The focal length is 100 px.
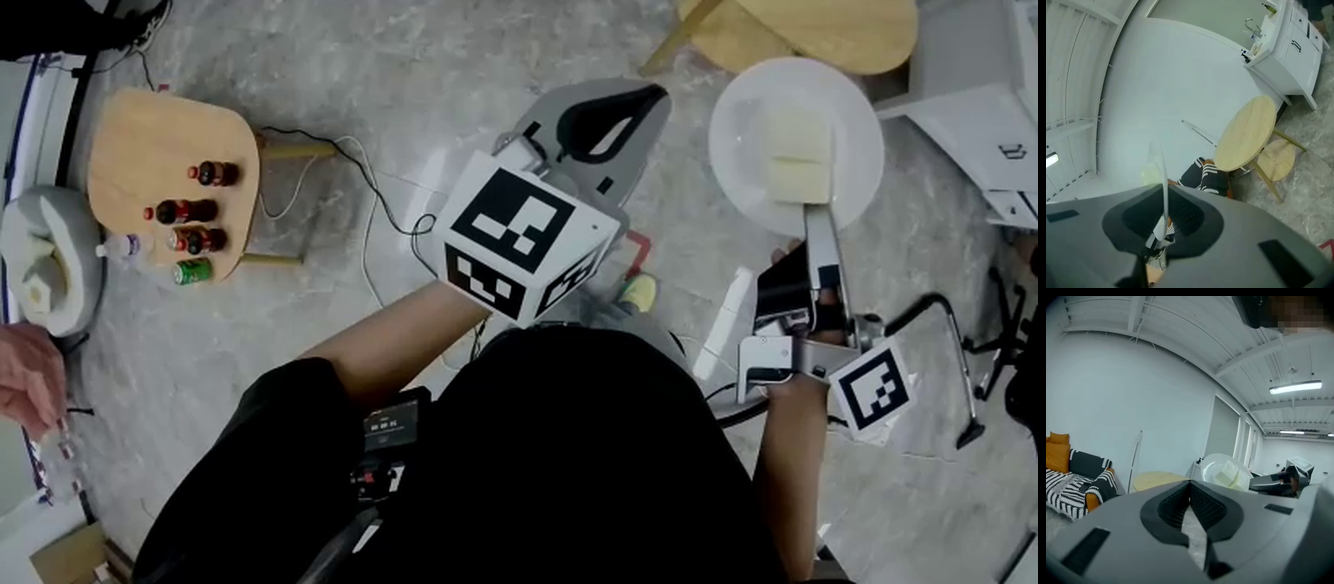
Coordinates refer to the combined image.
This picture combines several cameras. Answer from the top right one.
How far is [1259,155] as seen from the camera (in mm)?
1005

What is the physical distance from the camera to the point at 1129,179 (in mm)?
1989

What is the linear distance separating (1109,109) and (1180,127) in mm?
1403

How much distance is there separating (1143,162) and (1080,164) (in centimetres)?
192.1

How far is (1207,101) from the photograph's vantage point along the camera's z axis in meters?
1.160

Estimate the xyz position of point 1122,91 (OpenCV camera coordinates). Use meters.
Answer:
(-1.077, -0.863, 1.211)

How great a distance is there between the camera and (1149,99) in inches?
48.28

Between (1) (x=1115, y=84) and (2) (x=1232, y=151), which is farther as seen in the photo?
(1) (x=1115, y=84)

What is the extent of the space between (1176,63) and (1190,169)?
1.515 meters

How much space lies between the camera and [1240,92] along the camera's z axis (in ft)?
3.499

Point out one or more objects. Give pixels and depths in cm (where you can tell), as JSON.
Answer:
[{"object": "table", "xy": [1247, 133], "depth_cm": 55.4}, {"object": "plate", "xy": [1161, 167]}]

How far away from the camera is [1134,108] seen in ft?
4.285

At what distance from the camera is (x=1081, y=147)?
140.7 cm

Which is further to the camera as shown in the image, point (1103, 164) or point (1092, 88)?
point (1103, 164)

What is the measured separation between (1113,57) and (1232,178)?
2.811 m

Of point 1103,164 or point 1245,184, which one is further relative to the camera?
point 1103,164

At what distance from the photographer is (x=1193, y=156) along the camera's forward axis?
1.486 m

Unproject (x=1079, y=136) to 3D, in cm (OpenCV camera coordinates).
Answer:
(-228.1, -12.1, 124.8)
